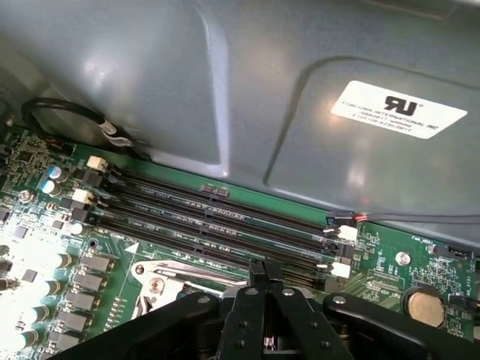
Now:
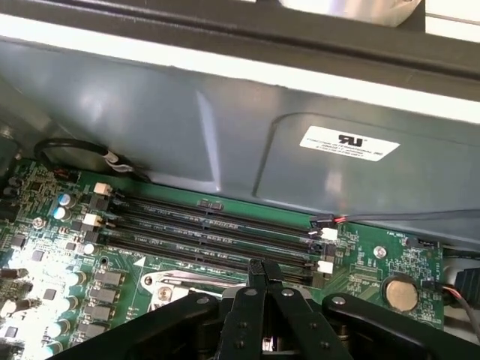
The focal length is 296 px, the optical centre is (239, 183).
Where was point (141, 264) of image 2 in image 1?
[133, 250]
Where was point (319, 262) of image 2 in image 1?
[334, 264]
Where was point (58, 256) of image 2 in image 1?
[43, 235]
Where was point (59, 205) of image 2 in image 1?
[49, 178]
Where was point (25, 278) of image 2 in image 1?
[4, 256]
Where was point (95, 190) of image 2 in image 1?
[89, 164]
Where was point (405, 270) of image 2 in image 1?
[431, 281]
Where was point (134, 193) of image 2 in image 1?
[131, 171]
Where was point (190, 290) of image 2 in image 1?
[185, 284]
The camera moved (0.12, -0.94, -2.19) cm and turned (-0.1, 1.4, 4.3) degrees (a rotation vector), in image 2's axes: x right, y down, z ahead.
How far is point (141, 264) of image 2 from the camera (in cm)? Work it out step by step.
Same point in image 1: (133, 250)
Lens distortion: small
Corrected for the turn = (133, 250) rotated by (0.1, -1.4, -4.3) degrees = (130, 258)
Shift in x = 130 - 141 = -11 px
Pixels from centre = 130 - 239 = -109 px
Depth = (focal length * move right - pixels from centre * move ahead) / shift = (296 * 0.12 - (-109) * (-2.19)) / (-11) = (35.52 - 238.71) / (-11) = -203.19 / (-11) = 18.5 cm
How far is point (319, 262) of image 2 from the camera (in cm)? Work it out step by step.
Same point in image 1: (334, 264)
Lens distortion: small
Corrected for the turn = (334, 264) rotated by (0.1, -1.4, -4.3) degrees = (332, 256)
Shift in x = 332 - 319 = 13 px
Pixels from centre = 332 - 239 = 93 px
Depth = (focal length * move right - pixels from centre * move ahead) / shift = (296 * 0.12 - 93 * (-2.19)) / 13 = (35.52 - (-203.67)) / 13 = 239.19 / 13 = 18.4 cm
